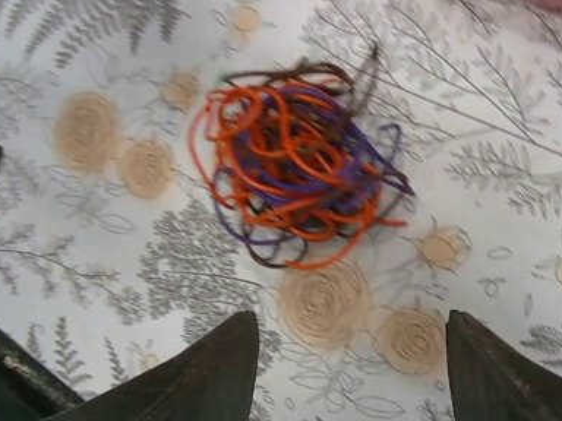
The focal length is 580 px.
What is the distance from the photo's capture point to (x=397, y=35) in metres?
0.23

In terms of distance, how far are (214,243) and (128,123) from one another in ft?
0.24

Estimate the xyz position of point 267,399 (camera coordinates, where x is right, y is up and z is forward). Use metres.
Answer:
(-0.006, -0.082, 0.246)

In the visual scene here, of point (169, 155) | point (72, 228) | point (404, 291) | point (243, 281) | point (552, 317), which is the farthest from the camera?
point (72, 228)

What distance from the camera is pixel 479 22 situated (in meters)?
0.22

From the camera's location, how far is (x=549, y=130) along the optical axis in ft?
0.67

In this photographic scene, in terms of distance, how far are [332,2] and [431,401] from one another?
6.63 inches

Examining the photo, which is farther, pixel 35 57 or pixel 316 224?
pixel 35 57

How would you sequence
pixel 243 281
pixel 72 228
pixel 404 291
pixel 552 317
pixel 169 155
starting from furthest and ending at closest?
1. pixel 72 228
2. pixel 169 155
3. pixel 243 281
4. pixel 404 291
5. pixel 552 317

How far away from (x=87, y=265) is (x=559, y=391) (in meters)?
0.25

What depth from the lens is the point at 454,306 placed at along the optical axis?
0.21m

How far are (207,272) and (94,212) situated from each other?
0.227ft

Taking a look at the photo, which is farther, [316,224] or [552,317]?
[316,224]

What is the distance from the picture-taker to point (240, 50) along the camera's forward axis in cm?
26.3

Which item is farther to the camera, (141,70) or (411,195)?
(141,70)

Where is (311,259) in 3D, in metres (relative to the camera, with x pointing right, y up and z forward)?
(0.013, -0.021, 0.242)

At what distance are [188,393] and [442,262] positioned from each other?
0.486 feet

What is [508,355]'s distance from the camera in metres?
0.10

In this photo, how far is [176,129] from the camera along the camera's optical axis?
27.5 centimetres

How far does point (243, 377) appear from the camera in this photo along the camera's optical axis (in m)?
0.13

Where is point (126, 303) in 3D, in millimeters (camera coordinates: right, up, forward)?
(-72, -45, 281)

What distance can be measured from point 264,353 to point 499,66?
152mm

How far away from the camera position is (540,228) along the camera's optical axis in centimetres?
20.3
